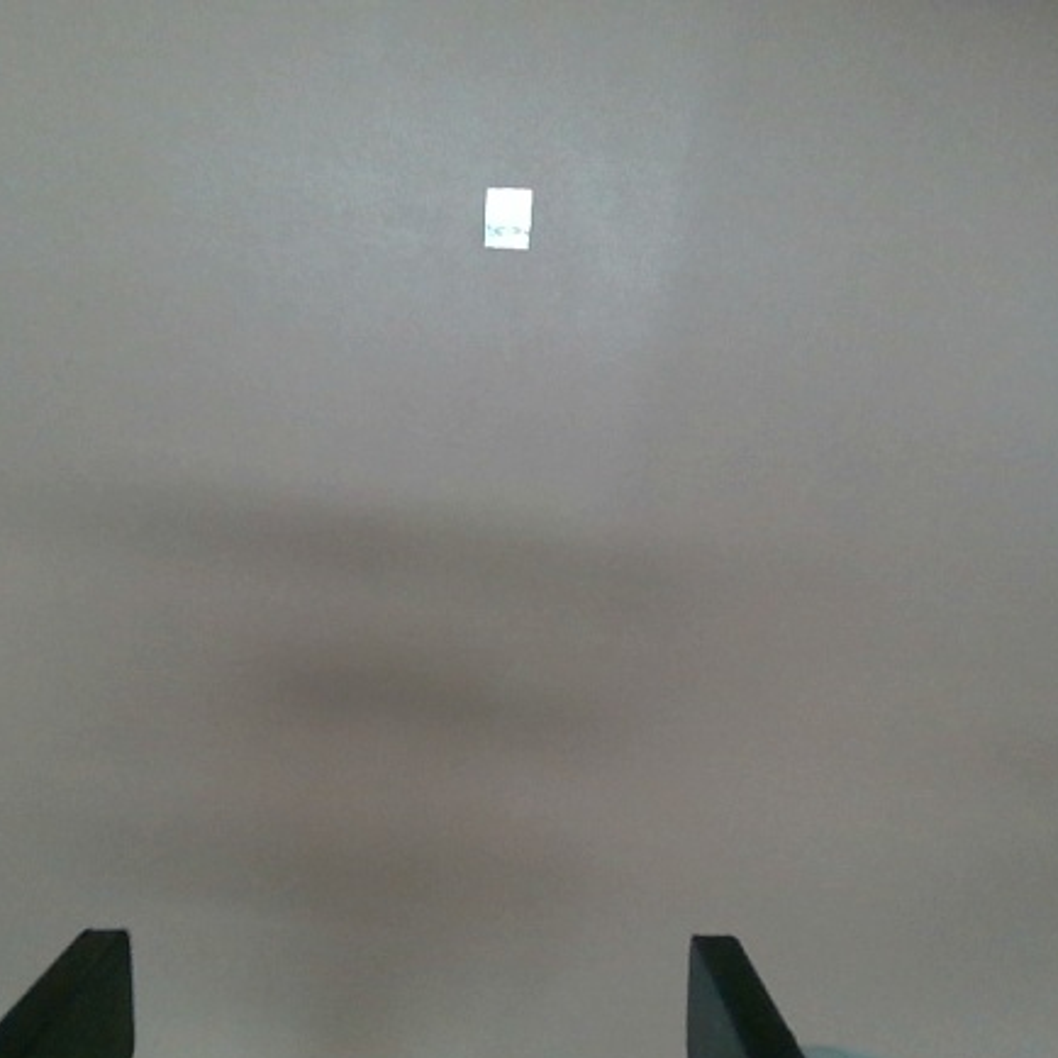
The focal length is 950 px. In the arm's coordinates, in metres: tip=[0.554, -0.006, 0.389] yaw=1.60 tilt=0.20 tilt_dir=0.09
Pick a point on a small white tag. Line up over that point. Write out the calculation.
Small white tag: at (505, 201)
Going straight down, the gripper lands at: (445, 505)
Gap right in the image ≈ 0.037 m
Gap up in the image ≈ 0.165 m
Image right, in the arm's axes = (cos(yaw), sin(yaw)) = (cos(1.60), sin(1.60)) = (-0.029, 1.000)
Image up, in the arm's axes = (-sin(yaw), cos(yaw)) = (-1.000, -0.029)
Move = gap right × image right + gap up × image up = 0.037 × (-0.029, 1.000) + 0.165 × (-1.000, -0.029) = (-0.166, 0.032) m
New position = tip + move = (0.554, -0.006) + (-0.166, 0.032) = (0.388, 0.026) m
Distance to move = √((-0.166)² + 0.032²) = 0.169 m
Lined up before the move (within 0.02 m)? 0.169 ≥ 0.02, so no
